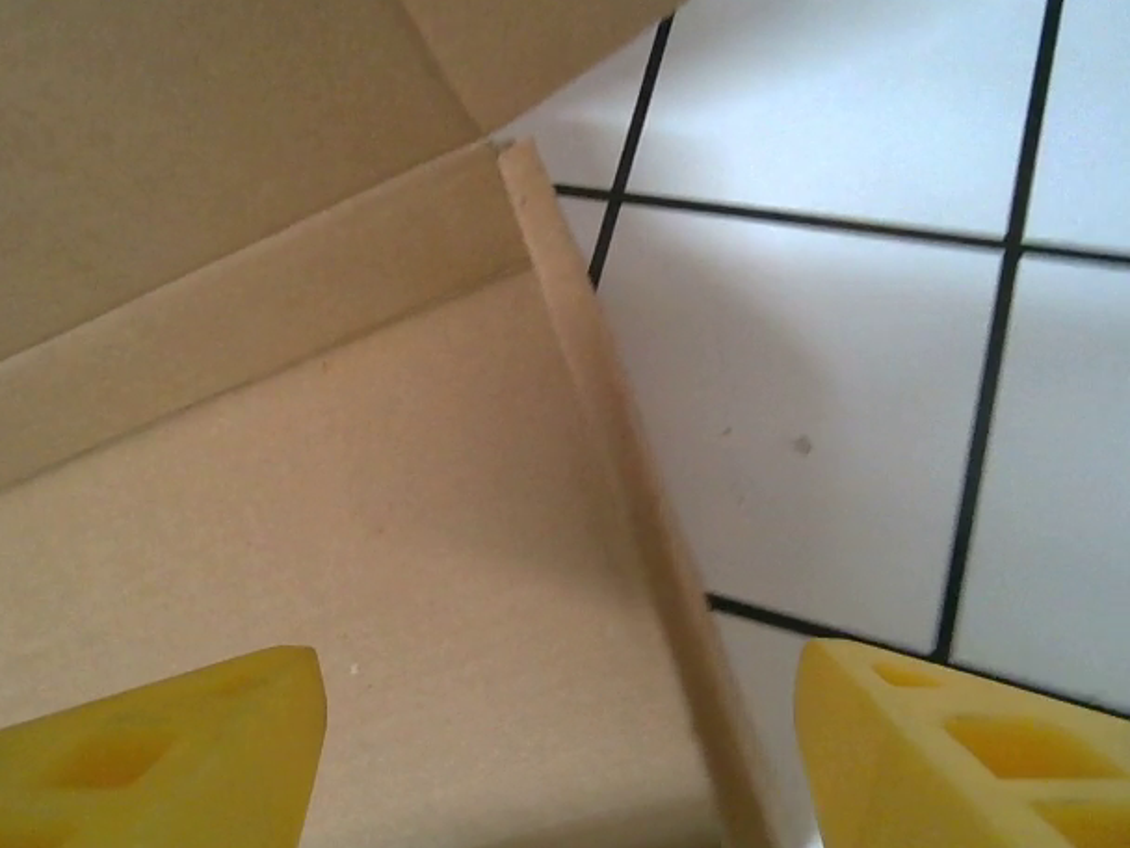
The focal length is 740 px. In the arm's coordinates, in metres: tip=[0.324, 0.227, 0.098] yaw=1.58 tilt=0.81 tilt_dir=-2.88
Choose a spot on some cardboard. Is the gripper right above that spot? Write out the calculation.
Cardboard: pixel (289, 389)
Where the gripper would land: (653, 665)
Offset right in the picture ≈ -0.102 m
Offset up in the picture ≈ 0.079 m
Picture right, in the arm's axes = (cos(yaw), sin(yaw)) = (cos(1.58), sin(1.58)) = (-0.009, 1.000)
Picture up, in the arm's axes = (-sin(yaw), cos(yaw)) = (-1.000, -0.009)
Move = offset right · picture right + offset up · picture up = -0.102 · (-0.009, 1.000) + 0.079 · (-1.000, -0.009) = (-0.078, -0.103) m
Target = tip + move = (0.324, 0.227) + (-0.078, -0.103) = (0.246, 0.124) m
Distance to move = √((-0.078)² + (-0.103)²) = 0.129 m
Lined up (within 0.02 m)? 0.129 ≥ 0.02, so no
